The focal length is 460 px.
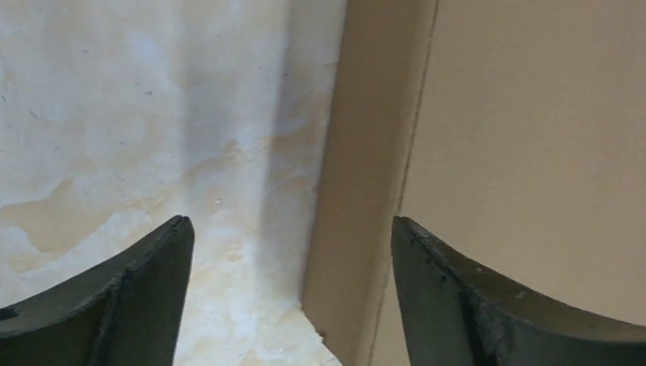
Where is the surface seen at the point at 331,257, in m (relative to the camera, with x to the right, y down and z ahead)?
(0.003, 0.034, 0.214)

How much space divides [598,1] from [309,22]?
11.7cm

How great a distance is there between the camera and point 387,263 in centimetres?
18.0

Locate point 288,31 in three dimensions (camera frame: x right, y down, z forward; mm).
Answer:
(-16, -68, 205)

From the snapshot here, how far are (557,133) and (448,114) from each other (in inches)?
2.17

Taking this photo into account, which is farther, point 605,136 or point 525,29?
point 605,136

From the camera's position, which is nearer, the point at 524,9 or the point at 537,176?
the point at 524,9

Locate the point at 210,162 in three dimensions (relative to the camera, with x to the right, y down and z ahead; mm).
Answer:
(-51, -9, 206)

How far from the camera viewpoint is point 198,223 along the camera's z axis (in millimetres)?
211

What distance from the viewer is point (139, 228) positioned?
0.659ft

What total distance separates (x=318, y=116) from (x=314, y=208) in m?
0.046

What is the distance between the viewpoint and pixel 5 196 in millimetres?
176

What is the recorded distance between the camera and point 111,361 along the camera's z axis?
8.1 cm

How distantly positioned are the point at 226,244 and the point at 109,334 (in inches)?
5.47

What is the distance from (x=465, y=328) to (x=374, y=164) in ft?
0.334

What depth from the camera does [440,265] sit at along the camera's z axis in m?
0.105

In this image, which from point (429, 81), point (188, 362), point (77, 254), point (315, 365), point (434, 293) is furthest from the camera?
point (315, 365)

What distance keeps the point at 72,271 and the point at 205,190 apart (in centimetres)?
6.7

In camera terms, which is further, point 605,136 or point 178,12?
point 605,136

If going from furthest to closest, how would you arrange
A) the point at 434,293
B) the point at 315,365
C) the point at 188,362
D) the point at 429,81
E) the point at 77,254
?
the point at 315,365 > the point at 188,362 > the point at 77,254 > the point at 429,81 > the point at 434,293

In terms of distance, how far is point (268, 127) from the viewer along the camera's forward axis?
0.212 m

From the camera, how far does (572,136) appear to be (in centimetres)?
19.9

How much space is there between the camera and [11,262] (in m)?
0.183
